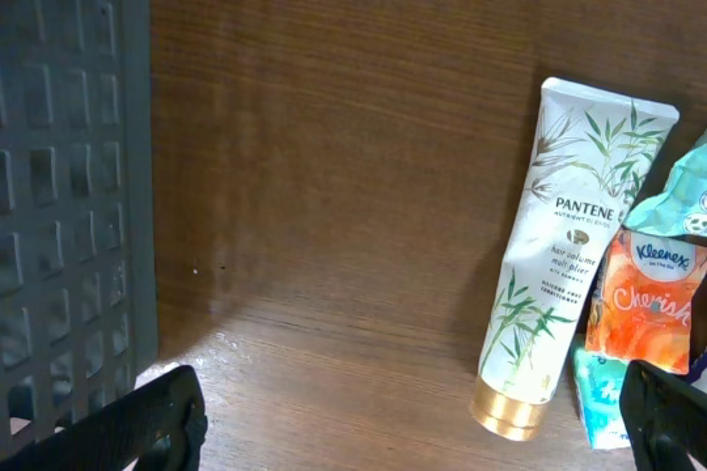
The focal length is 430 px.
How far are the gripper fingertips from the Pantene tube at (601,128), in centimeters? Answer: about 19.8 cm
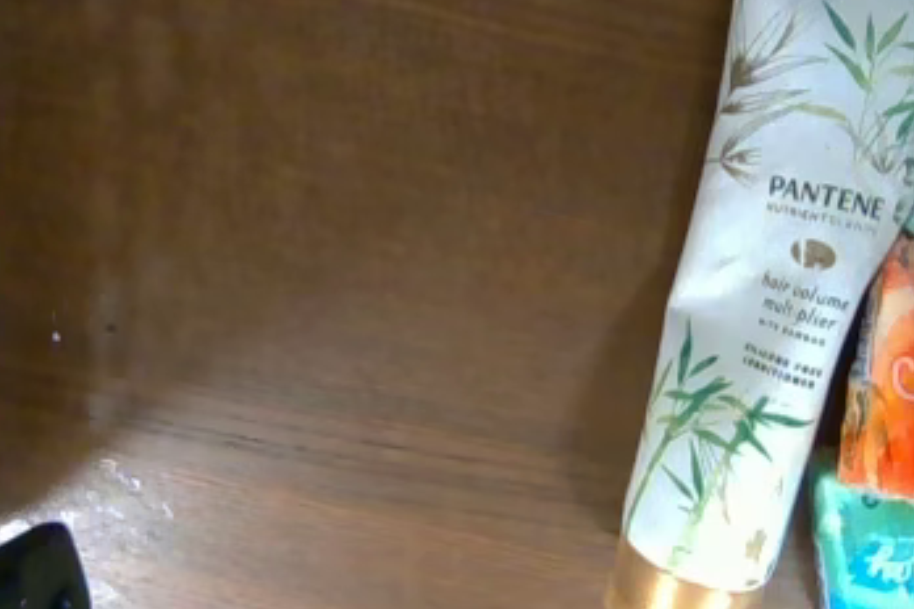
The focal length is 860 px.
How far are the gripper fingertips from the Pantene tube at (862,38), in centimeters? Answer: about 19.6 cm
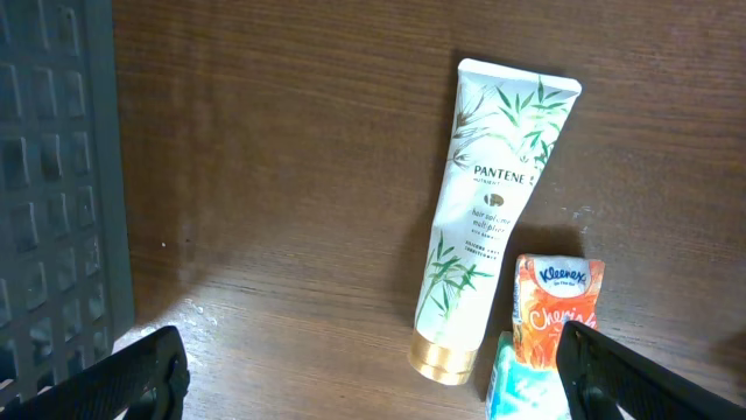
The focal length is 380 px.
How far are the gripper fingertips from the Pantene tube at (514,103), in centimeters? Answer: about 19.2 cm
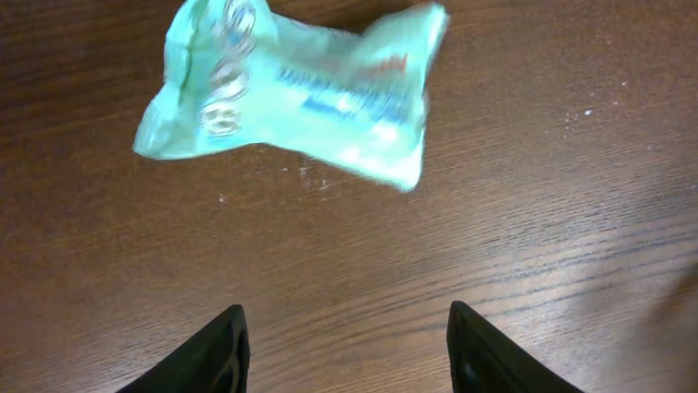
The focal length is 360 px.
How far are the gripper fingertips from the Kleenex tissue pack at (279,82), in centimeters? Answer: about 9.0 cm
